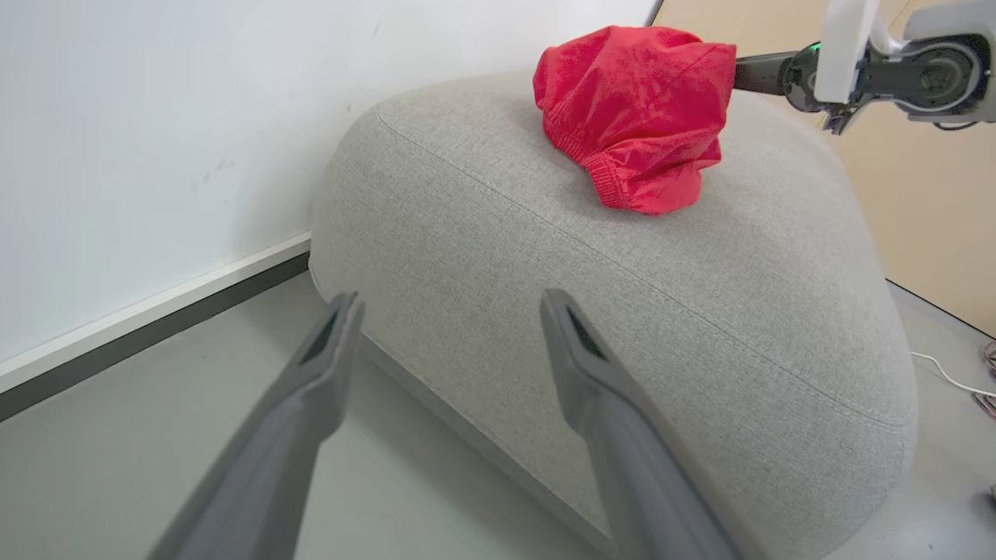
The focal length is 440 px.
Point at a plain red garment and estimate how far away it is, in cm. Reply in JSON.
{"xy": [638, 117], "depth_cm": 32.7}
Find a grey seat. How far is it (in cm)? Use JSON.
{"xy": [674, 311], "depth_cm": 30.7}
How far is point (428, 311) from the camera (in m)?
0.403
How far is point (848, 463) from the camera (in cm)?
27.3
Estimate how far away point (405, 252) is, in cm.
39.5
